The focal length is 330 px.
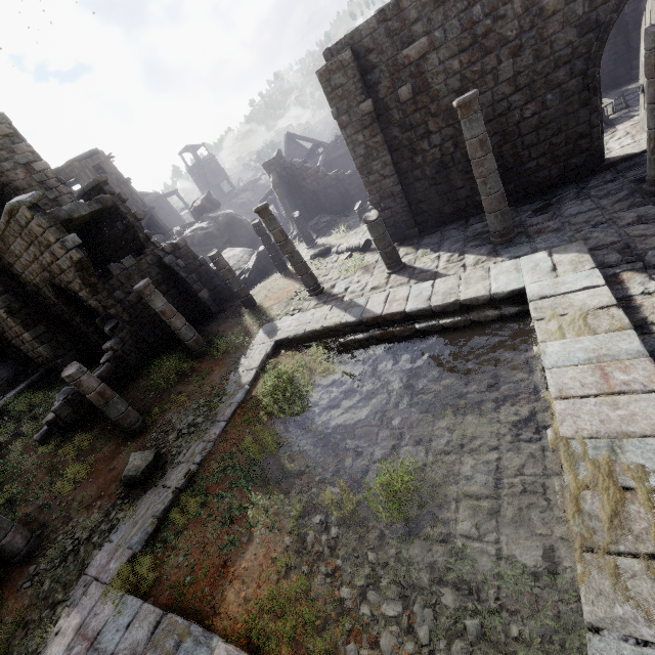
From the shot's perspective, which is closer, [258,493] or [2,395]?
[258,493]

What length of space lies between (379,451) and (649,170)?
9.04 meters

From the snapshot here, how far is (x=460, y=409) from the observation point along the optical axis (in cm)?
609

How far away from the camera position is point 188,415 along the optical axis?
9867 millimetres

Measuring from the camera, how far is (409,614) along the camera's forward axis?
4.02 m

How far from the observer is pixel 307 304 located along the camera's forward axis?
1300 cm

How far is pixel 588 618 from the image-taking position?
9.81 ft

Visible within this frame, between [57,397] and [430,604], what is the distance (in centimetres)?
1222

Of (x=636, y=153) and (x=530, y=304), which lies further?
(x=636, y=153)

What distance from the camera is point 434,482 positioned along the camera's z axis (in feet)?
17.2

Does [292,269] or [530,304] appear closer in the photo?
[530,304]

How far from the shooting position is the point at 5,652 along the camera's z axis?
5.97m

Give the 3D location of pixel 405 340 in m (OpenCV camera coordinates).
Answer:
(2.05, 0.33, 8.55)

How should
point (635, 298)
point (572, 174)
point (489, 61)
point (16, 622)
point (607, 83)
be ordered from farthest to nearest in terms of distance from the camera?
point (607, 83) → point (572, 174) → point (489, 61) → point (16, 622) → point (635, 298)

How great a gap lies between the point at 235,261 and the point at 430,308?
17022 mm

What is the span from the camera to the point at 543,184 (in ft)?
35.8

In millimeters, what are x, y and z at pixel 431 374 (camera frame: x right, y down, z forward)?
(2279, 1021, 7184)

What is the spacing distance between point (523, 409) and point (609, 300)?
2415 mm

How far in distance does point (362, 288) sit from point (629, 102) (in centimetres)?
1321

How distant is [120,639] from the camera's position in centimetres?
517

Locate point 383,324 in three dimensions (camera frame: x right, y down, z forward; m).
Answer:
(1.57, -0.07, 9.23)

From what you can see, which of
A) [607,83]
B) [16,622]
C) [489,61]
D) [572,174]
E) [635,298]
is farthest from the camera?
[607,83]

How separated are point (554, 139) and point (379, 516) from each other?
38.7 ft
